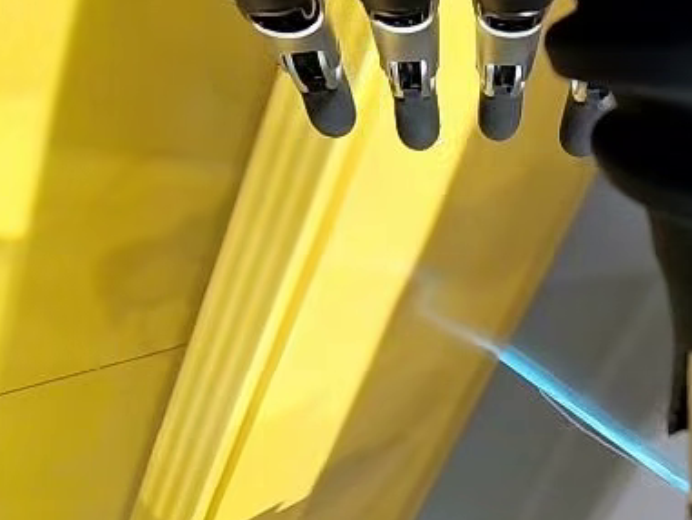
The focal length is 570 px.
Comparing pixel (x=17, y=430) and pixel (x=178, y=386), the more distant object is pixel (x=17, y=430).
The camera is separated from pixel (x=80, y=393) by 66.0cm.
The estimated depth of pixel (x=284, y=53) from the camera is 14.3cm.
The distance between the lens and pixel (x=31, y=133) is 49.5cm.
